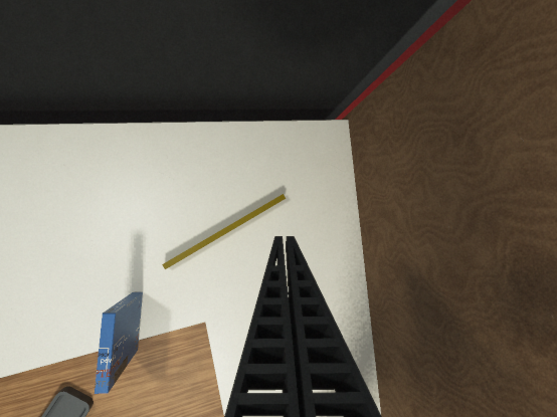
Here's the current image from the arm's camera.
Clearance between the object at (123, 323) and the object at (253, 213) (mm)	53
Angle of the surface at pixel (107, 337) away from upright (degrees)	89
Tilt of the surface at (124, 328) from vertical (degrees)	0
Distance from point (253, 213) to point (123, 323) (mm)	246
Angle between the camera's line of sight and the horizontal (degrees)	76
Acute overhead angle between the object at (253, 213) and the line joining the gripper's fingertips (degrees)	30
